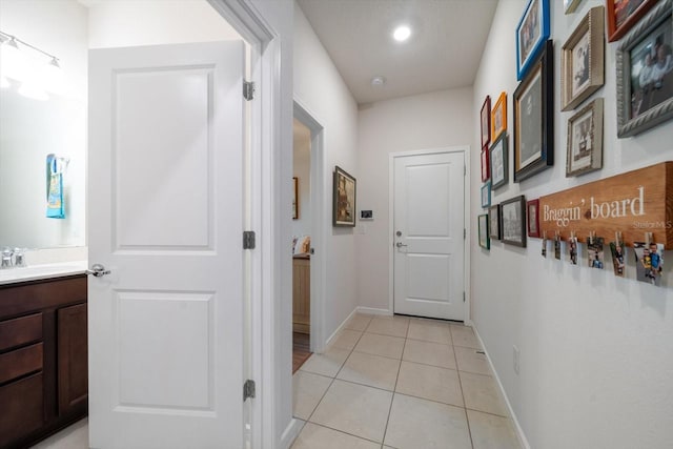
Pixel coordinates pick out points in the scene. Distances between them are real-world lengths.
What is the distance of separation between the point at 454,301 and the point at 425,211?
112 centimetres

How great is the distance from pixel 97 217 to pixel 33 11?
1622mm

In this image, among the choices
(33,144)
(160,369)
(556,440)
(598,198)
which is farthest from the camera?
(33,144)

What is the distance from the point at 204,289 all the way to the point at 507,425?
5.92ft

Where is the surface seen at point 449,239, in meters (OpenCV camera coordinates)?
(1.35, 0.18, 2.99)

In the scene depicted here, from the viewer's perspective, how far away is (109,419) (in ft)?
4.06

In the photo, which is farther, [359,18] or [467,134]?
[467,134]

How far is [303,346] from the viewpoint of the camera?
2416 millimetres

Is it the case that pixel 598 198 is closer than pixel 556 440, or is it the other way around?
pixel 598 198

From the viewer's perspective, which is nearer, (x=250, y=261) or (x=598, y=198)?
(x=598, y=198)

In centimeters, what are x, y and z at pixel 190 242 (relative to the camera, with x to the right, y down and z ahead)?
(-70, 9, 120)

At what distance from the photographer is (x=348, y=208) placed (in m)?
2.89

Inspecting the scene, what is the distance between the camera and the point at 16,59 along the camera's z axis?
1.59 m

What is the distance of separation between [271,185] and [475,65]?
2619 millimetres

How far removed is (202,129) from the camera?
120cm

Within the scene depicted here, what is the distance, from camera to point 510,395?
1460 mm

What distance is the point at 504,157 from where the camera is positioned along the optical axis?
1.59m

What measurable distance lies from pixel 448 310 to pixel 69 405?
10.6 ft

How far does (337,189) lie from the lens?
252 cm

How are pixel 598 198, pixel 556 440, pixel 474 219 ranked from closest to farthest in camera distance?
pixel 598 198
pixel 556 440
pixel 474 219

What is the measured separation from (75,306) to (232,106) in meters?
1.42

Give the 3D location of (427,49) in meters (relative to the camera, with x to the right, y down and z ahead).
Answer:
(0.84, -1.62, 2.33)

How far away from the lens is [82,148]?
1894mm
